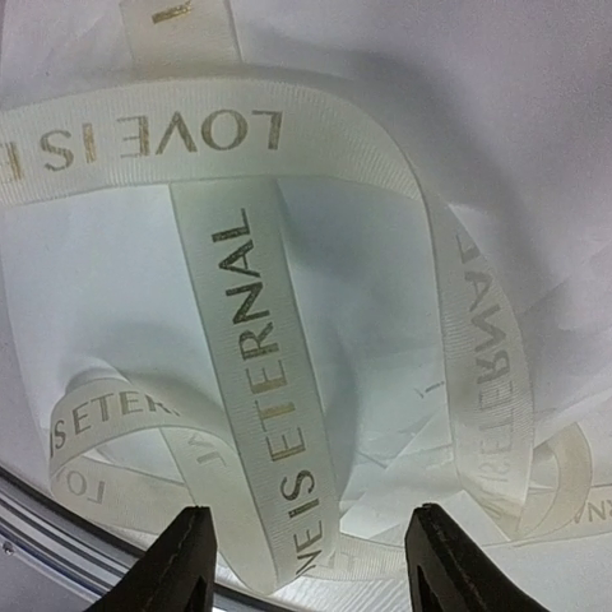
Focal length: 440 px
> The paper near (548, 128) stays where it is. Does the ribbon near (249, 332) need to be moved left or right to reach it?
right
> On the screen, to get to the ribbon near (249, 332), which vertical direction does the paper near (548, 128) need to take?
down
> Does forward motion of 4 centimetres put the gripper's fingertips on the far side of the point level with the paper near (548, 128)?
no
